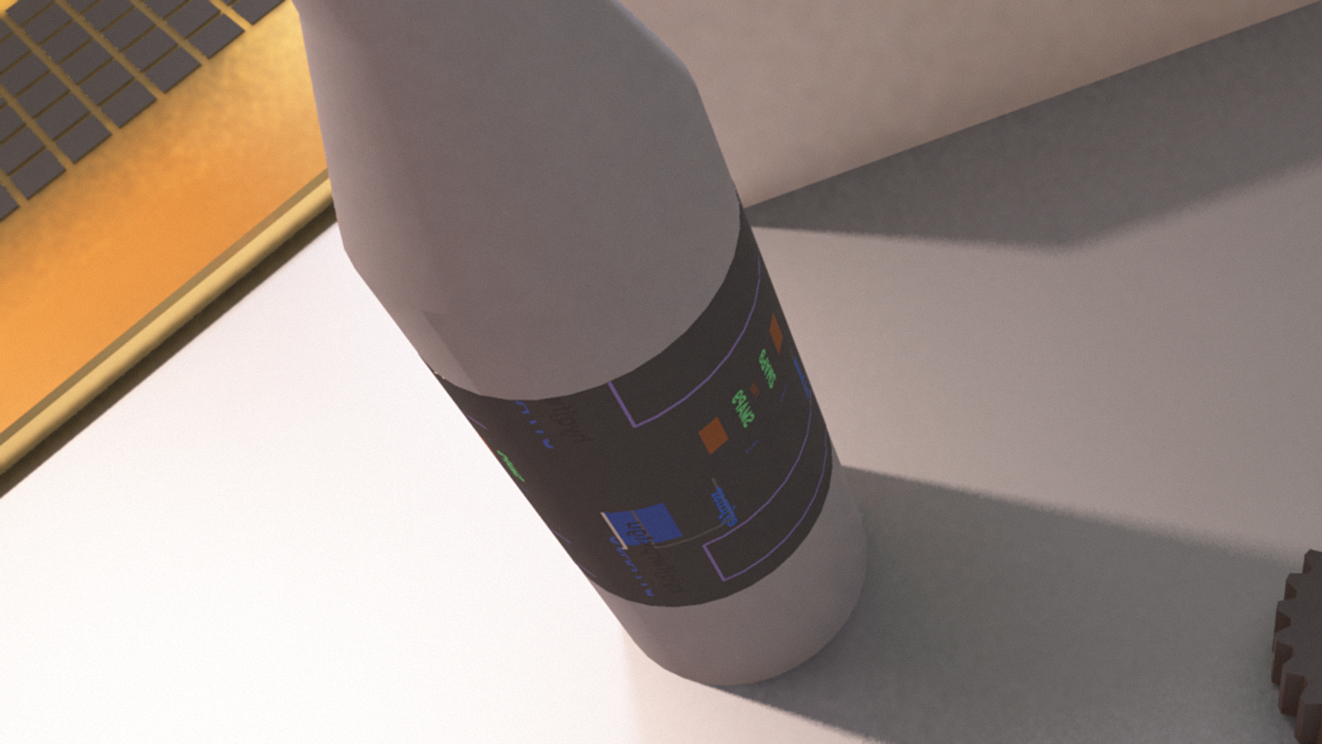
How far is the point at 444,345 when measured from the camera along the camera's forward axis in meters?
0.213

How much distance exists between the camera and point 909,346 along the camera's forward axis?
34.6 centimetres

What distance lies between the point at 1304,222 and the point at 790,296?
0.123 meters

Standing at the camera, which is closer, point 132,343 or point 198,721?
point 198,721

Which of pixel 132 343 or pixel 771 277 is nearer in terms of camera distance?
pixel 771 277

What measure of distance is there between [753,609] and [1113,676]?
2.93 inches

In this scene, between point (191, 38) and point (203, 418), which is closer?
point (203, 418)

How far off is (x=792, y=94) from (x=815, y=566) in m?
0.132

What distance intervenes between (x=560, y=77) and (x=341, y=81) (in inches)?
1.14

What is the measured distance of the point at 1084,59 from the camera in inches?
14.55

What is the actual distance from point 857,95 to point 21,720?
0.878 ft

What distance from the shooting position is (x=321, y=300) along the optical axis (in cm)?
41.7

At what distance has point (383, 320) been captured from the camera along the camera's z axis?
0.405 meters

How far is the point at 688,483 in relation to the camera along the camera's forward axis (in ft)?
0.801

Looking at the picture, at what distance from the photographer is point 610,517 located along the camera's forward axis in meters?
0.250

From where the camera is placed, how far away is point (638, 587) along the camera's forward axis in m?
0.274

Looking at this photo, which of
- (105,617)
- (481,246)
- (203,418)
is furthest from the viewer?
(203,418)

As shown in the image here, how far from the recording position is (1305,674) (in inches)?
10.05

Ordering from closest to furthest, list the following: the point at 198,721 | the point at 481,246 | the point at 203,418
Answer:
the point at 481,246
the point at 198,721
the point at 203,418

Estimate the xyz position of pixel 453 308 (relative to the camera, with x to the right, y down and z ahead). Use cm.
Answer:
(-3.0, -0.9, 20.3)

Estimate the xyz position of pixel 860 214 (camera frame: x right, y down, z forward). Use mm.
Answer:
(53, -42, 374)

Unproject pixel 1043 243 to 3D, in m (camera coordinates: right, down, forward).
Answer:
(0.095, -0.032, 0.351)

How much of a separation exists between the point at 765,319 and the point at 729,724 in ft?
0.347
